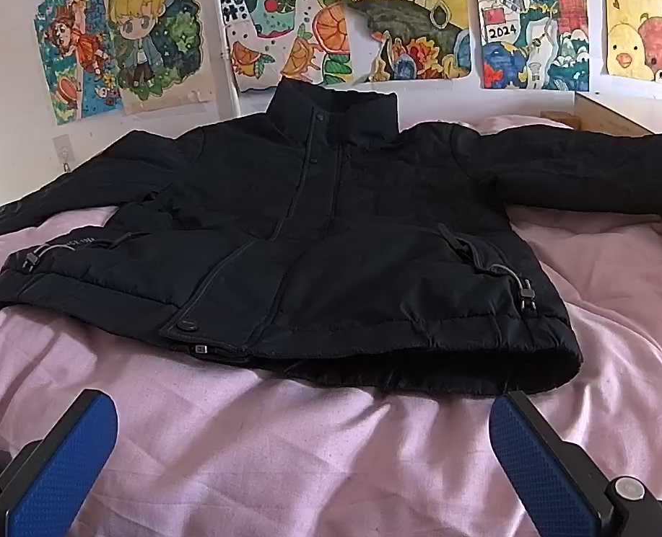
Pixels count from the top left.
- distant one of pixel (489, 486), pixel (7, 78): Pixel (7, 78).
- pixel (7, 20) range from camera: 33.9 inches.
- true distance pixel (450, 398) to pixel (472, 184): 16.2 inches.
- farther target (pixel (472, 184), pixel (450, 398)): Pixel (472, 184).
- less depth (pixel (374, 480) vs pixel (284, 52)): Pixel (374, 480).
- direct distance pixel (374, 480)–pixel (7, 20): 55.7 inches.
